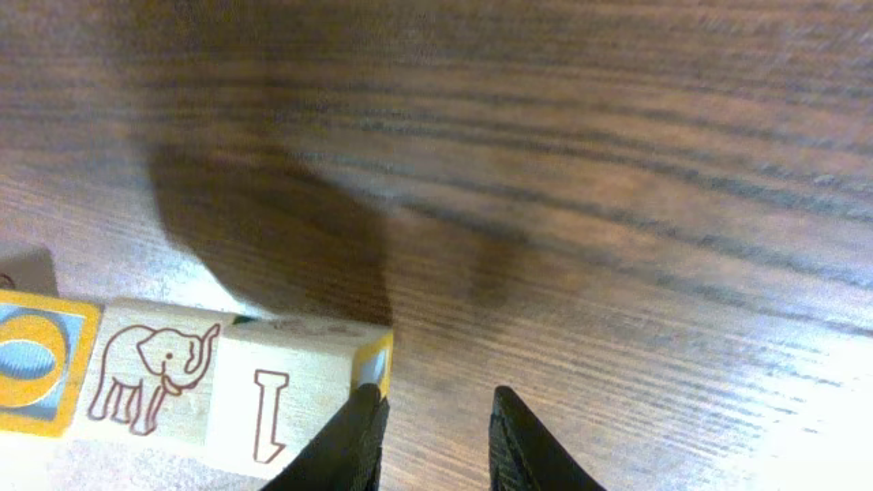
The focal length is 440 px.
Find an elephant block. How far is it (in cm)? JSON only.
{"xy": [146, 390], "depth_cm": 9.7}
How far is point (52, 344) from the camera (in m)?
0.100
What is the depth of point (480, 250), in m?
0.104
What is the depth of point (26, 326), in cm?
10.0
